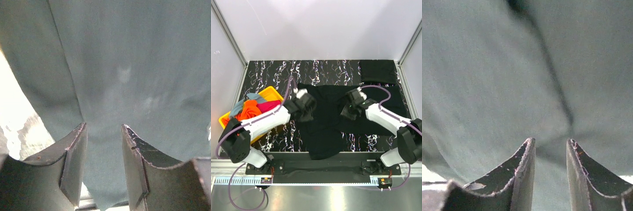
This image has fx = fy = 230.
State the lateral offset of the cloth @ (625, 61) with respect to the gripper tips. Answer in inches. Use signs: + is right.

+2.2

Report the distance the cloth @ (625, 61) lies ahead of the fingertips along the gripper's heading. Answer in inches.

2.1

